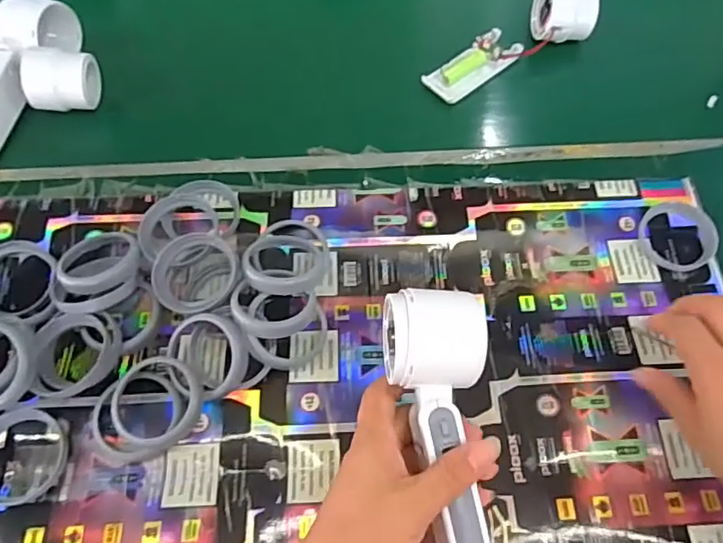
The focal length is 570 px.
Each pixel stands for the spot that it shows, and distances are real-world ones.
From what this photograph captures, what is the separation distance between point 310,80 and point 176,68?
1.026 ft

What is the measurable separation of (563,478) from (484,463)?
0.106 metres

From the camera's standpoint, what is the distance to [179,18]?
4.283ft

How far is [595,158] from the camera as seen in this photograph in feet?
1.664

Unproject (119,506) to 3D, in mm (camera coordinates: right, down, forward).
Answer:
(-155, 150, 376)

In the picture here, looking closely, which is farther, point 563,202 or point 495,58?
point 495,58

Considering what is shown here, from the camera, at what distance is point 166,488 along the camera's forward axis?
0.381 metres

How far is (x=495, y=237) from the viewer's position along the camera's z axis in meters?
0.460

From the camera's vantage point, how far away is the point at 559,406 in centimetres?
39.6

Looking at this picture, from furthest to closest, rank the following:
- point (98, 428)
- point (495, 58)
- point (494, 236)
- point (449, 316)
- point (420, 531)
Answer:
point (495, 58)
point (494, 236)
point (98, 428)
point (449, 316)
point (420, 531)

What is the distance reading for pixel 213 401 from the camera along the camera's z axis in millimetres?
399

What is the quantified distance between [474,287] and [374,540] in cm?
22.1

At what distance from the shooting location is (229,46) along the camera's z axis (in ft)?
4.477

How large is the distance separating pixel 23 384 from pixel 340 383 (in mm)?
207

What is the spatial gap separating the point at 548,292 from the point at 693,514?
17.6 cm

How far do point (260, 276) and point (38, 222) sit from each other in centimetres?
19.6

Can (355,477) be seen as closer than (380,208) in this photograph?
Yes

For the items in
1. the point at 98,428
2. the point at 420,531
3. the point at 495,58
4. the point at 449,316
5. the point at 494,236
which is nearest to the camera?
the point at 420,531

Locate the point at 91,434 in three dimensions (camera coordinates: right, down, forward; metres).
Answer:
(-0.181, 0.110, 0.395)

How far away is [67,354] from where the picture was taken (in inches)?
16.90

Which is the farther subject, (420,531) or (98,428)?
(98,428)

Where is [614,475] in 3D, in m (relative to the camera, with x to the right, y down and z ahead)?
(0.168, 0.136, 0.372)

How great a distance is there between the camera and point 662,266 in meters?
0.449
